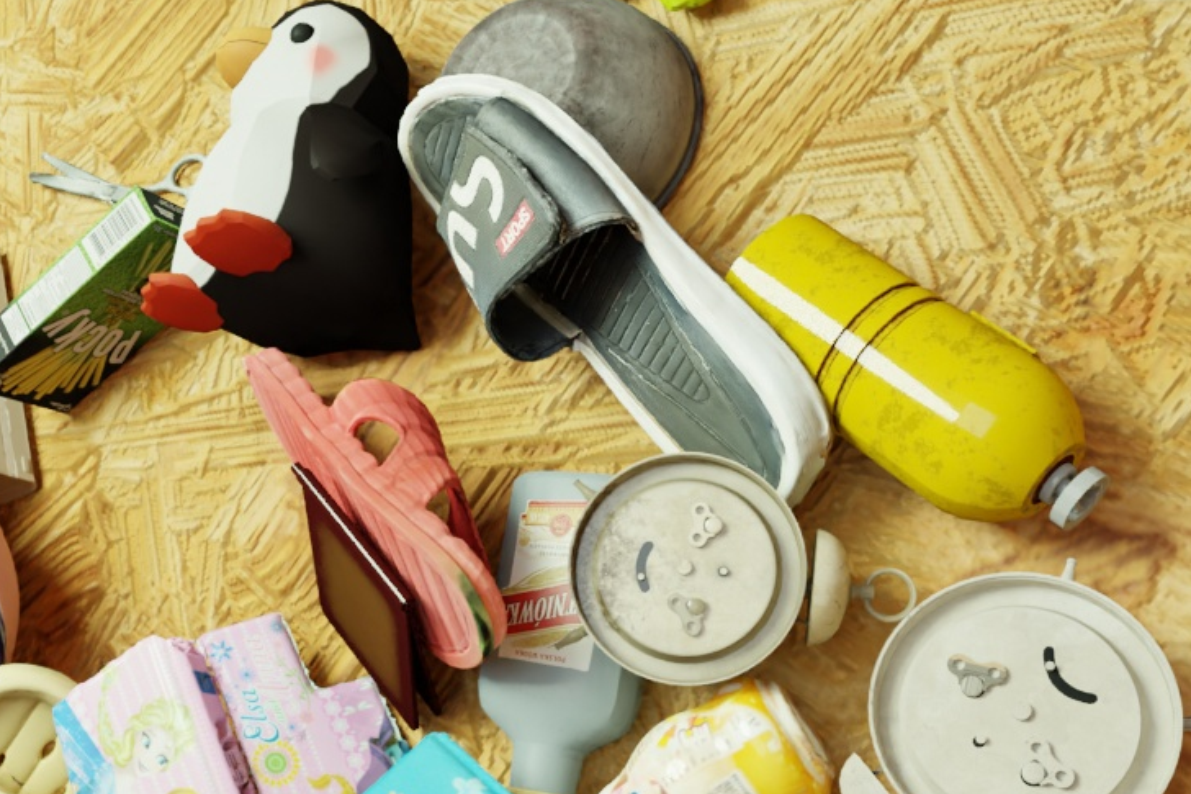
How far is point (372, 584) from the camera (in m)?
0.682
